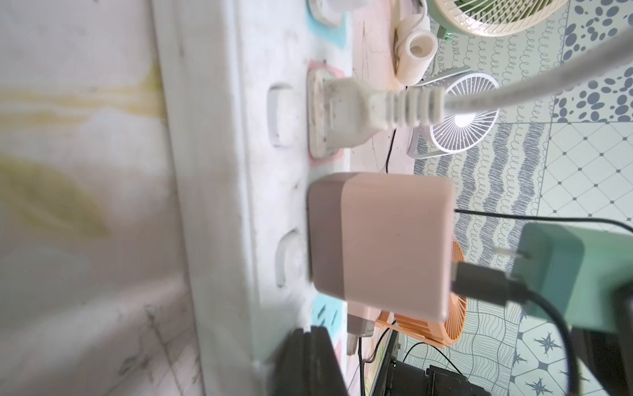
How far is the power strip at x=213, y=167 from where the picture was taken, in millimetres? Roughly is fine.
about 67 mm
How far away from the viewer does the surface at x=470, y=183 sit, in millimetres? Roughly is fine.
about 680 mm
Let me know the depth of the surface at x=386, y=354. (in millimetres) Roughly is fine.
about 500 mm
